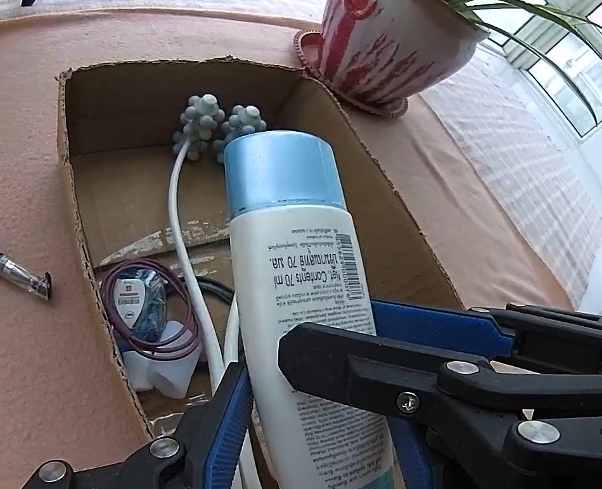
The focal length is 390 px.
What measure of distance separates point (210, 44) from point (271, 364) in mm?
330

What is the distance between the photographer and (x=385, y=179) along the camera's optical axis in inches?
9.09

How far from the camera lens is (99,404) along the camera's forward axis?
152mm

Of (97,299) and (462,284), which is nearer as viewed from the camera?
(97,299)

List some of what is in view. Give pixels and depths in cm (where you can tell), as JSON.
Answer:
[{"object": "white bottle", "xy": [299, 295], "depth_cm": 11.3}, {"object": "box", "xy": [77, 194]}, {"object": "potted plant", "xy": [394, 29], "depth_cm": 29.7}, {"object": "white looped massager", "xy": [175, 205], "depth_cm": 20.1}, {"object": "maroon band", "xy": [147, 301]}]

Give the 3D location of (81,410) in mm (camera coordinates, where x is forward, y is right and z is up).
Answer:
(146, -102, -73)

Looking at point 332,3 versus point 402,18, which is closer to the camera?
point 402,18

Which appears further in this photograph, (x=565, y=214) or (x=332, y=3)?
(x=565, y=214)

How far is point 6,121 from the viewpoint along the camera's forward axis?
194mm

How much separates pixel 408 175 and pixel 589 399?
0.335 metres

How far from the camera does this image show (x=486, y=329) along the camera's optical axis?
11.9 cm

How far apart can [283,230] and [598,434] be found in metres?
0.097

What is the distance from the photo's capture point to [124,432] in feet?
0.494

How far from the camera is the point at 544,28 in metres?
1.118

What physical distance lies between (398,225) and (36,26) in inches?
13.54

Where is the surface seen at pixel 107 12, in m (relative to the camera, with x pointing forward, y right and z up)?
(0.289, -0.184, 0.222)

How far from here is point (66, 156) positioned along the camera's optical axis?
0.135 meters

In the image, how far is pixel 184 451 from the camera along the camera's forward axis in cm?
7.4
